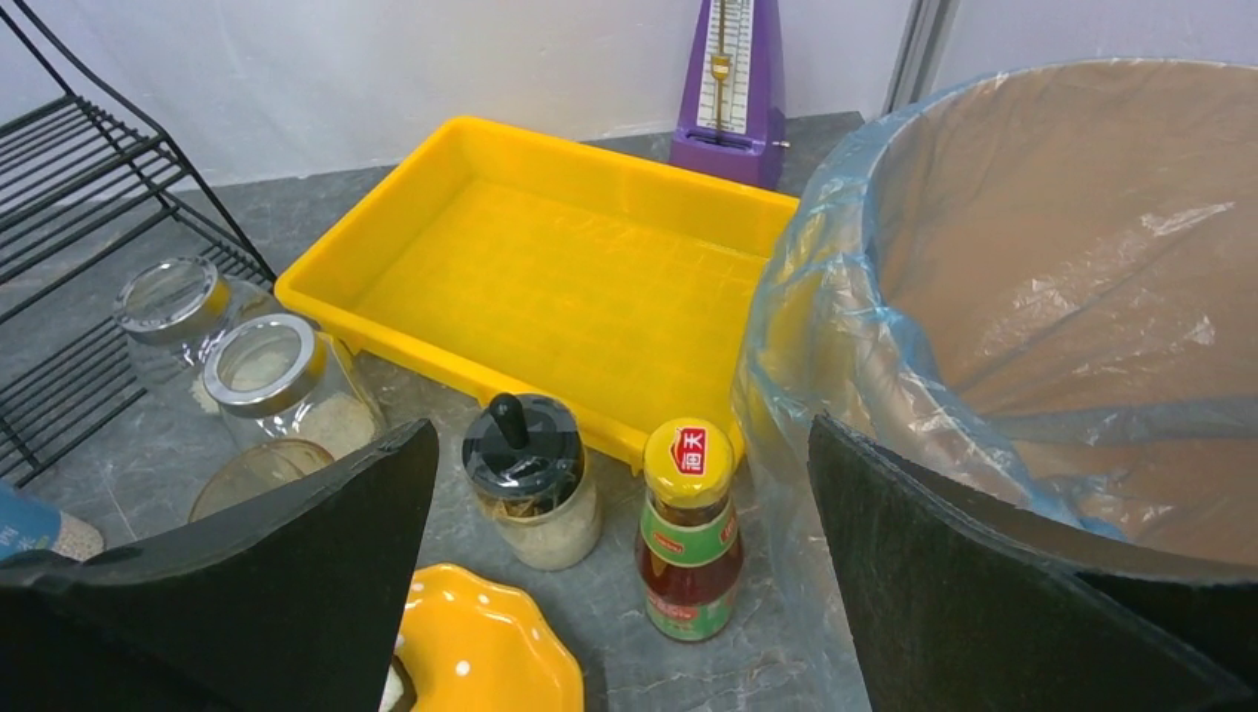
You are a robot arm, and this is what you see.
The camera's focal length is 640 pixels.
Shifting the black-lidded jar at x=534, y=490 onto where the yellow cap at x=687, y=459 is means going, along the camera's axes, 7 cm to the right, 3 cm up and 9 cm back.
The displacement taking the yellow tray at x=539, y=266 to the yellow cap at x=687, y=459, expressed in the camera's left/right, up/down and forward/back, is 10 cm to the right, 12 cm down and 33 cm back.
